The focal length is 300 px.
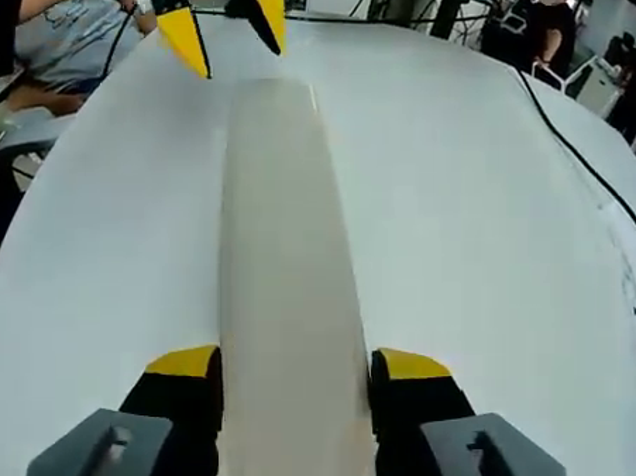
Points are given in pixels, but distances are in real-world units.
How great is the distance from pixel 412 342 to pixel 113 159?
0.223 meters

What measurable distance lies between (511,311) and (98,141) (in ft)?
1.048

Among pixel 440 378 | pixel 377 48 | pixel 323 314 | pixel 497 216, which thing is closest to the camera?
pixel 440 378

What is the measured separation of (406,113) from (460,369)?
0.210 meters

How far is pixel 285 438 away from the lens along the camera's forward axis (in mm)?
90

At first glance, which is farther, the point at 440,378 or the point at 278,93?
the point at 278,93

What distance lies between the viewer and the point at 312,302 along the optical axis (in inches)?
4.71

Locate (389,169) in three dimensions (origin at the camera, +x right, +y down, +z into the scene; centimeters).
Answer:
(5.1, -4.7, 20.0)

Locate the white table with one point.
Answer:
(473,233)

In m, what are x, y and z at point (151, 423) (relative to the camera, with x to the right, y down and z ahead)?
(-0.039, 0.046, 0.054)

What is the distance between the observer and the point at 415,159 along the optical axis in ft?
0.688

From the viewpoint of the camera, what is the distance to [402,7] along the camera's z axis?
177.7 cm

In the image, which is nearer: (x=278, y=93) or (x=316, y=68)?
(x=278, y=93)

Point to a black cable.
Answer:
(615, 196)

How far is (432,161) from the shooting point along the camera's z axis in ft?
0.698

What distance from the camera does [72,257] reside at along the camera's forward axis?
13.1 centimetres

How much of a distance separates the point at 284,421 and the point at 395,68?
0.338 metres

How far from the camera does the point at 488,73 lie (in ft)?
1.149

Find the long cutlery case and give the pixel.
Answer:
[275,303]

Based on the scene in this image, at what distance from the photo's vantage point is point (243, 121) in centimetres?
19.4
